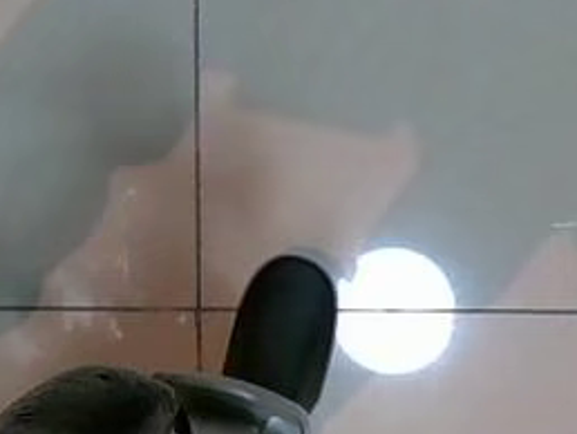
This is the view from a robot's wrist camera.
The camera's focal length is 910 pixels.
Question: Does the spot at pixel (334,54) sit beyond the 96cm mark from the camera?
[A] Yes
[B] No
Answer: B

Question: depth from camera for the spot at pixel (526,206)
[A] 61.7cm
[B] 30.4cm
Answer: A

Question: Camera distance of the spot at pixel (63,177)?
[A] 63.1cm
[B] 426.1cm
[C] 119.3cm
[D] 225.5cm
Answer: A

Question: Quick one: depth of the spot at pixel (211,244)?
[A] 98.0cm
[B] 63.2cm
Answer: B

Question: How far into the scene is the spot at pixel (327,213), counting from the camera?
[A] 565.4cm
[B] 130.2cm
[C] 62.5cm
[D] 271.3cm
Answer: C

